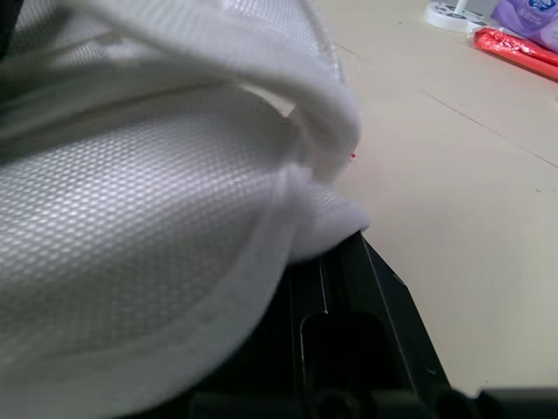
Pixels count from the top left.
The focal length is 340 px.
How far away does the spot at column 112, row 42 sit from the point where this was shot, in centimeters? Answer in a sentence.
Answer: From where the picture was taken, the spot at column 112, row 42 is about 6.2 cm away.
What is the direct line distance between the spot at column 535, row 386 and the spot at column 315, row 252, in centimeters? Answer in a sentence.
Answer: The estimated distance from the spot at column 315, row 252 to the spot at column 535, row 386 is 7.9 cm.
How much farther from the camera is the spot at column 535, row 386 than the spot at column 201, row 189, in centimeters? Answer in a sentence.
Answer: Relative to the camera, the spot at column 535, row 386 is deeper than the spot at column 201, row 189 by 3.9 cm.
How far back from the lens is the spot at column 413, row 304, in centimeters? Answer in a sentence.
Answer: The camera sees the spot at column 413, row 304 at a depth of 6.1 cm.
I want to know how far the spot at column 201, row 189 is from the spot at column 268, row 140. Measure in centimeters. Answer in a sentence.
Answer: As the crow flies, the spot at column 201, row 189 to the spot at column 268, row 140 is 1.5 cm.
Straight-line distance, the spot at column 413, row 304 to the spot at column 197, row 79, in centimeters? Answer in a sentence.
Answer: Measured in 3D, the distance from the spot at column 413, row 304 to the spot at column 197, row 79 is 5.6 cm.
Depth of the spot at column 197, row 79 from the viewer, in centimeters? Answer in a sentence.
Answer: The camera depth at the spot at column 197, row 79 is 6.2 cm.
